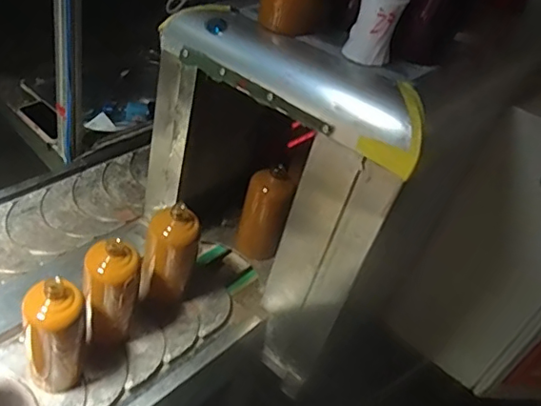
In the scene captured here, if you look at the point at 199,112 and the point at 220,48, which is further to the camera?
the point at 199,112

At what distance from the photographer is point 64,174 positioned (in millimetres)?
1090

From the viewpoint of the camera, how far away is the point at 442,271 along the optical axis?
1.020 meters

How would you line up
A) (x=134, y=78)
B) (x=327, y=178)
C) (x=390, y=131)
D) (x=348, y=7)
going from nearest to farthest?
1. (x=390, y=131)
2. (x=327, y=178)
3. (x=348, y=7)
4. (x=134, y=78)

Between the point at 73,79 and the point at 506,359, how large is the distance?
0.938 metres

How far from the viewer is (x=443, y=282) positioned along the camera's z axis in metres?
1.027

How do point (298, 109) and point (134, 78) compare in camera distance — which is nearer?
point (298, 109)

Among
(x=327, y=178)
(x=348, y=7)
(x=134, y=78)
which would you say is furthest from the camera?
(x=134, y=78)

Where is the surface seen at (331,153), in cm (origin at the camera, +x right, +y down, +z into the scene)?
(7.3, -6.4, 72.4)

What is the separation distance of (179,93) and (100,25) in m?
0.805

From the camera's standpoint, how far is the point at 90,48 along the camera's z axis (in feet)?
4.917

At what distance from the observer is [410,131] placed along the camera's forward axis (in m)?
0.658

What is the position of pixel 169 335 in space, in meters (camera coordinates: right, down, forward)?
(-0.163, 0.209, 0.862)

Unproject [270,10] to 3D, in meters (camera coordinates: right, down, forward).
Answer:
(-0.004, -0.264, 0.757)

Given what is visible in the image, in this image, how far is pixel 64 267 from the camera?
91.8 cm

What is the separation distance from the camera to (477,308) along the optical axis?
1004 mm

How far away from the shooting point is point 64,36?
990mm

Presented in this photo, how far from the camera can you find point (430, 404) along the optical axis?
4.902 feet

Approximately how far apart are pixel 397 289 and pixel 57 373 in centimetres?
63.4

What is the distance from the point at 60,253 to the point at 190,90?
38.9 centimetres

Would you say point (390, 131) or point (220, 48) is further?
point (220, 48)

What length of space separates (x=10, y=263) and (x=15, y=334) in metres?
0.153

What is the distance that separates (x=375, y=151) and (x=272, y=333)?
0.395 metres
